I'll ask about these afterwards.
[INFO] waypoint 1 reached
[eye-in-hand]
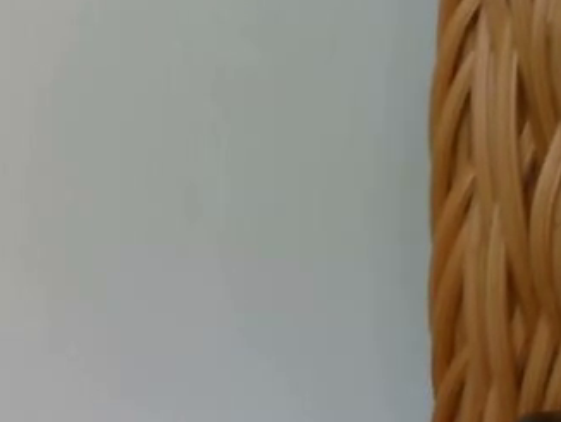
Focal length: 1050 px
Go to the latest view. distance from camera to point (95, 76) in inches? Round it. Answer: 11
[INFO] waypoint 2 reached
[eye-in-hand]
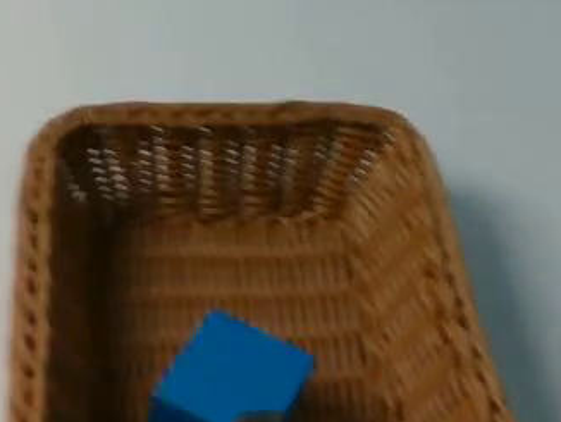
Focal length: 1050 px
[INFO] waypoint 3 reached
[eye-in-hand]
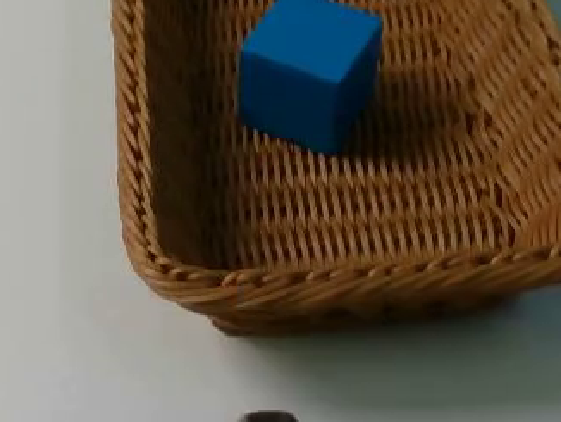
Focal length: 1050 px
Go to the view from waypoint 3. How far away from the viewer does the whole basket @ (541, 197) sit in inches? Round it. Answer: 18
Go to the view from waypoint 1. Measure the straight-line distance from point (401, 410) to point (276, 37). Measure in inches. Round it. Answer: 5
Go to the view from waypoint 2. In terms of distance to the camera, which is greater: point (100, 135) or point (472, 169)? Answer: point (472, 169)
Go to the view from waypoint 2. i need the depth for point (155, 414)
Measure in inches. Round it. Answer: 17
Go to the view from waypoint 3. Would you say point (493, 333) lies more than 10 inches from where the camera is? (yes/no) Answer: Yes
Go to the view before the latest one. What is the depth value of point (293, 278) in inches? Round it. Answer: 21
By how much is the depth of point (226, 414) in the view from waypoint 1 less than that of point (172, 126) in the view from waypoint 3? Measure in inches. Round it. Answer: 7
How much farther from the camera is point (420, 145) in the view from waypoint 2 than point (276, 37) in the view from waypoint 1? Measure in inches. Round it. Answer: 9
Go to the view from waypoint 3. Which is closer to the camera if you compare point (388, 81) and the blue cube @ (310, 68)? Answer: blue cube @ (310, 68)
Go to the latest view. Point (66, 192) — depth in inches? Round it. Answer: 20
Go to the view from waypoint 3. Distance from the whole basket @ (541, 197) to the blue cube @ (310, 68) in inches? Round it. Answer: 5
